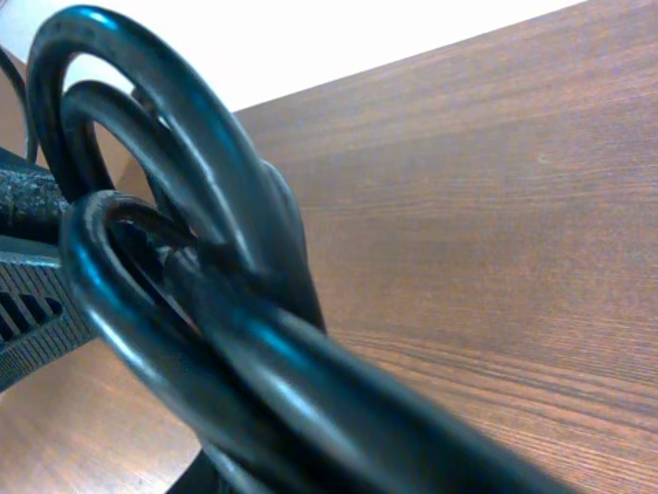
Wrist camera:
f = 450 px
What distance is there between the spot at pixel [328, 110] and the spot at pixel [505, 431]?
a. 170.6 cm
b. 90.6 cm
c. 48.1 cm
Answer: c
Which of the spot at pixel [553, 96] and the spot at pixel [505, 431] is at the front, depth-wise?
a. the spot at pixel [553, 96]
b. the spot at pixel [505, 431]
Answer: b
Okay, the spot at pixel [328, 110] versus the spot at pixel [569, 238]: which one's closer to the camera?
a. the spot at pixel [569, 238]
b. the spot at pixel [328, 110]
Answer: a
Where along the depth axis is the spot at pixel [603, 317], counting from the camera?
a. 157.1 cm
b. 33.1 cm
c. 93.5 cm
d. 55.7 cm
Answer: b
Please estimate how far the spot at pixel [569, 238] lies from the spot at pixel [606, 202].
a. 7.0 cm
b. 2.2 cm
c. 3.9 cm
d. 12.3 cm
Answer: c
Between the spot at pixel [603, 317] and the spot at pixel [553, 96], what's the distance?
a. 10.5 cm
b. 49.1 cm
c. 4.8 cm
d. 22.7 cm
Answer: d
Camera-to-spot at pixel [606, 202] range?
a. 25.3 cm
b. 53.9 cm
c. 36.9 cm
Answer: c
